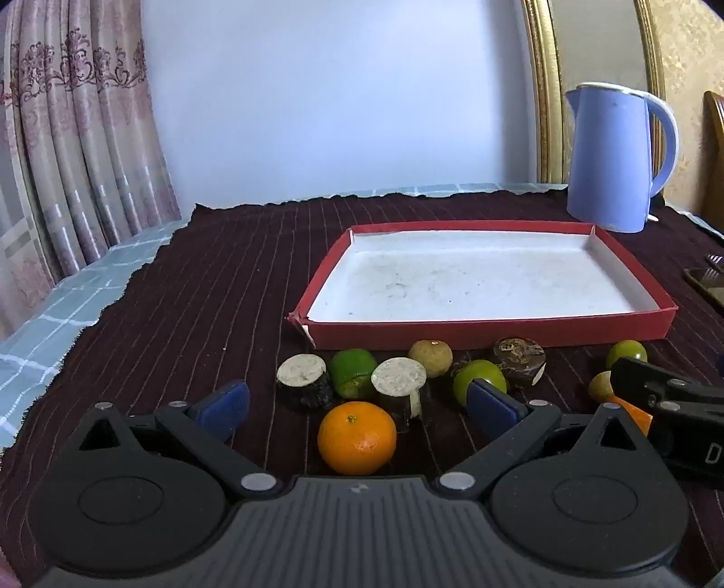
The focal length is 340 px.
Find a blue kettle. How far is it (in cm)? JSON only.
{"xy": [612, 187], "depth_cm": 38.9}
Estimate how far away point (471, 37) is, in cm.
66.2
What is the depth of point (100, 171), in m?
0.755
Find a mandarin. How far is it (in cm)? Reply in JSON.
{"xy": [358, 435], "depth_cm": 16.5}
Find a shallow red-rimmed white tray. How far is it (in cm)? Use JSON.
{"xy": [469, 284], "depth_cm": 32.7}
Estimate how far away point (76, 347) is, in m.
0.308
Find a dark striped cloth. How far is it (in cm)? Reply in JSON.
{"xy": [197, 319], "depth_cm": 33.7}
